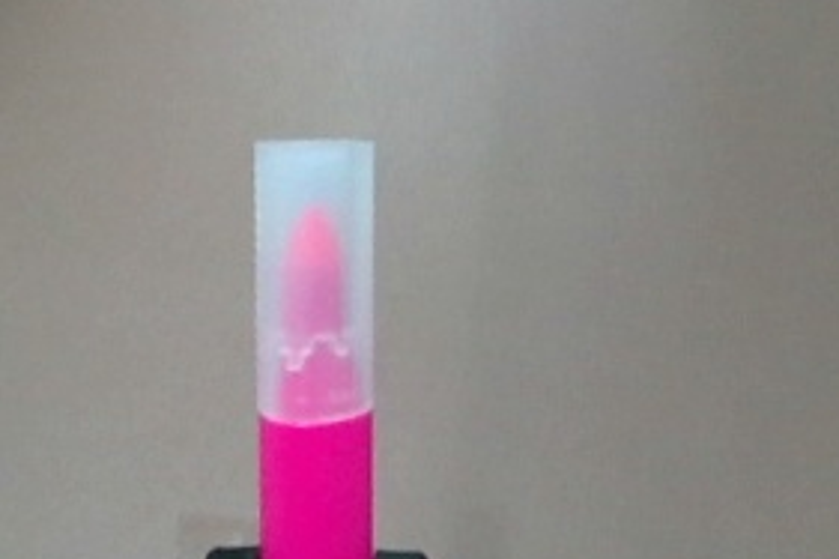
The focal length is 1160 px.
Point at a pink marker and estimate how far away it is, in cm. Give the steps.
Location: (312, 183)
Endpoints: (261, 514), (371, 514)
Span in pixels = 371 − 261 = 110 px
True span ≈ 1.4 cm
Depth = focal length × true span ÷ span in pixels = 1160 × 1.4 ÷ 110 = 14.8 cm
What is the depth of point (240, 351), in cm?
37.4
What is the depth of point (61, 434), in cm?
35.3
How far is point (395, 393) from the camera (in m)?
0.364
